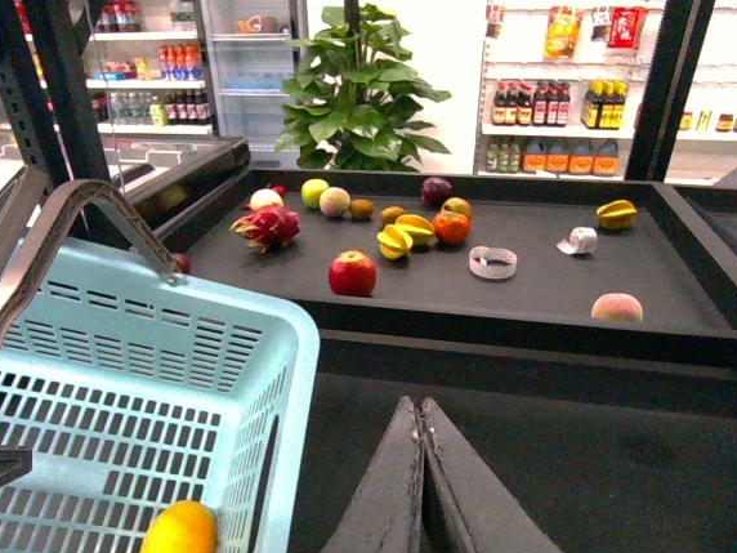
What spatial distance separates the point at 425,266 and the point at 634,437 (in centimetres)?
56.1

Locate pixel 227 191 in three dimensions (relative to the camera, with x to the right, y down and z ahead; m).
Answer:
(-0.384, -0.231, 1.399)

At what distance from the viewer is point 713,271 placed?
1010 millimetres

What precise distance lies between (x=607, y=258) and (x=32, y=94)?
1.123m

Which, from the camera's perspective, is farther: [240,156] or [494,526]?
[240,156]

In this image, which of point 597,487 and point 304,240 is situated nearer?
point 597,487

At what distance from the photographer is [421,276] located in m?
1.090

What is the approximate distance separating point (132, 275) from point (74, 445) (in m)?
0.221

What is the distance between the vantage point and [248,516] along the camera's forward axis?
15.58 inches

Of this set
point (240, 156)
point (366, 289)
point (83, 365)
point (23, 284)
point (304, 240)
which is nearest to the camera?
point (23, 284)

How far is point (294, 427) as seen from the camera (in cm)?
38.2

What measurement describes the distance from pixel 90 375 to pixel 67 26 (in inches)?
20.92

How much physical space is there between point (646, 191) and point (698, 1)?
572 millimetres

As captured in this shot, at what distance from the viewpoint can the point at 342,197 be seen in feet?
4.512

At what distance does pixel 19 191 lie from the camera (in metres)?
0.285

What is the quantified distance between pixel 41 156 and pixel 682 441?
0.997 m

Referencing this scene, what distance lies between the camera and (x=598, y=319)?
83.4 centimetres

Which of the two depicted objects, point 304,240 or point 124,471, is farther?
point 304,240

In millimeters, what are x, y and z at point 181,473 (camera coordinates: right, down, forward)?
(-190, 200, 509)

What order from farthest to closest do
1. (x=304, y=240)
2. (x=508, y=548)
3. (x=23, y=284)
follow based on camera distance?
(x=304, y=240)
(x=23, y=284)
(x=508, y=548)

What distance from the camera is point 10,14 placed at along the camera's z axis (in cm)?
68.6

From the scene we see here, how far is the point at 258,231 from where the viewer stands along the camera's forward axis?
45.72 inches

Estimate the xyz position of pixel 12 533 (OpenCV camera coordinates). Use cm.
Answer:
(-32.2, 23.1, 44.7)
